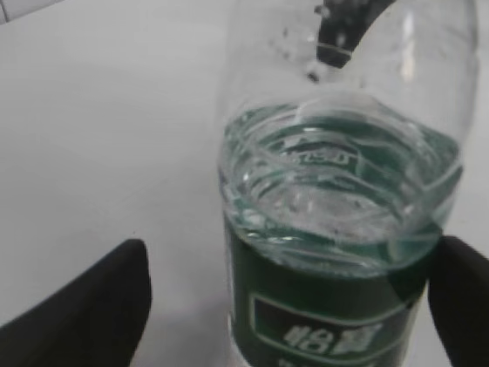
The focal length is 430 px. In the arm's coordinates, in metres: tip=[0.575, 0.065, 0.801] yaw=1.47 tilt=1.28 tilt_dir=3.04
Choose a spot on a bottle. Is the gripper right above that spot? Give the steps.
Bottle: pixel (324, 270)
Going straight down, the gripper lands at: (285, 360)
Gap right in the image: about 0.007 m
Gap up in the image: about -0.014 m (as if seen from straight overhead; perspective puts the point's pixel above the landing spot)
Image right, in the arm's axes = (cos(yaw), sin(yaw)) = (cos(1.47), sin(1.47)) = (0.101, 0.995)
Image up, in the arm's axes = (-sin(yaw), cos(yaw)) = (-0.995, 0.101)
Move = gap right * image right + gap up * image up = 0.007 * (0.101, 0.995) + (-0.014) * (-0.995, 0.101) = (0.015, 0.006) m
Goal = tip + move = (0.575, 0.065) + (0.015, 0.006) = (0.590, 0.071) m
Distance to move = sqrt(0.015^2 + 0.006^2) = 0.016 m
Lined up (within 0.02 m)? 0.016 < 0.02, so yes
